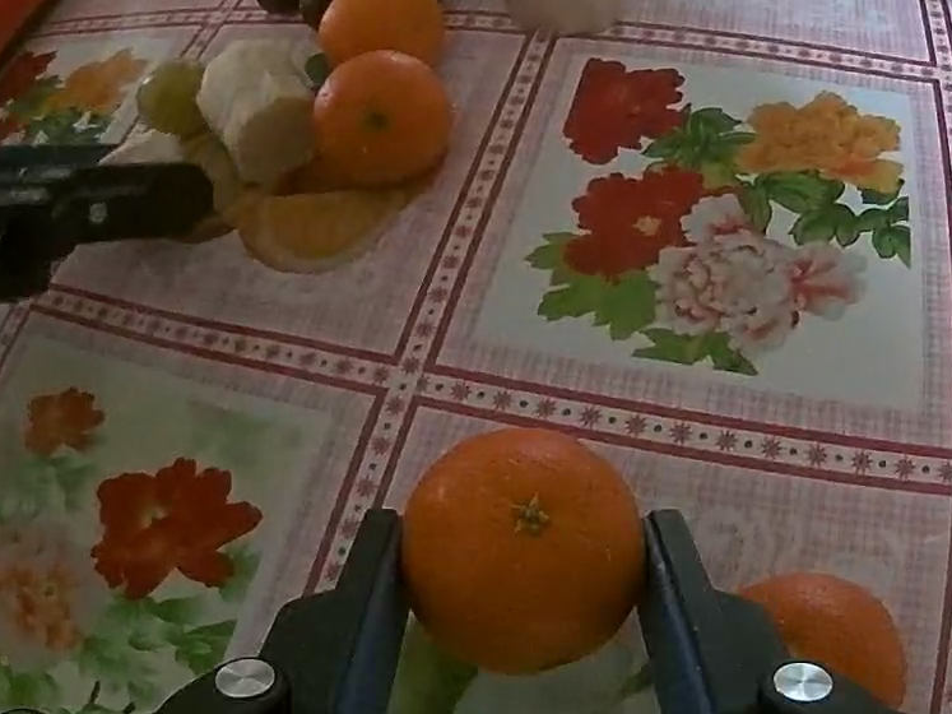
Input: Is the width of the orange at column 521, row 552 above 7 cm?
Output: no
